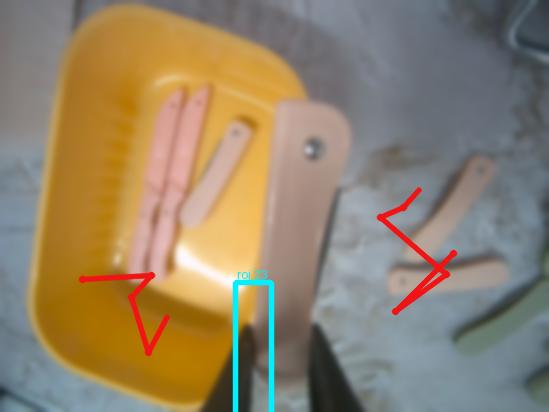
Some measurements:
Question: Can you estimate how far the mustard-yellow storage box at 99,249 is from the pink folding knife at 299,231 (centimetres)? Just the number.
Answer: 21.4

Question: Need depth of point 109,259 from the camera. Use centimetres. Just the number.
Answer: 22.0

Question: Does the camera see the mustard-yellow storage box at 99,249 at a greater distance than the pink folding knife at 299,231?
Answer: yes

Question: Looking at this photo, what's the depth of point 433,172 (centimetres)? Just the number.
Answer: 19.4

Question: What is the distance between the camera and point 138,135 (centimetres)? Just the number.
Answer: 20.5

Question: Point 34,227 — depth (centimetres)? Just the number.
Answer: 24.1

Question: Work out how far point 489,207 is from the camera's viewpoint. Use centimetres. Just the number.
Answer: 19.4

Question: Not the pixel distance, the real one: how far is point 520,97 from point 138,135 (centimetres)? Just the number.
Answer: 31.9

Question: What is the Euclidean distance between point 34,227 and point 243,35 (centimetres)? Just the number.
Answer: 26.9

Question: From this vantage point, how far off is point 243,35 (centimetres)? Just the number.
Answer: 19.6

